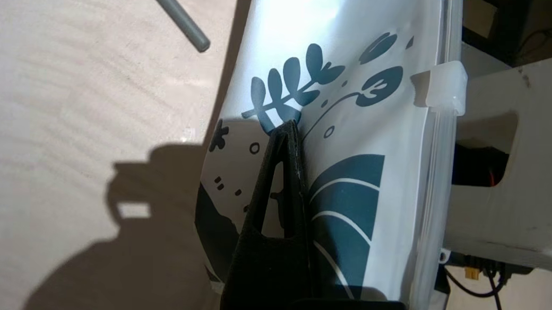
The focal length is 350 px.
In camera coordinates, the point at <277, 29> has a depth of 6.6 inches.
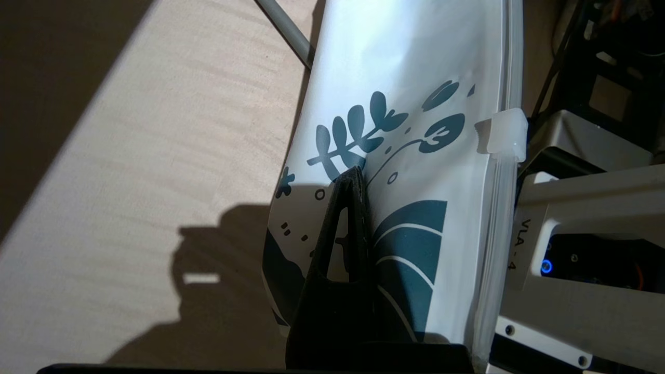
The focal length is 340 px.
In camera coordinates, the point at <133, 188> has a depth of 7.0 inches.
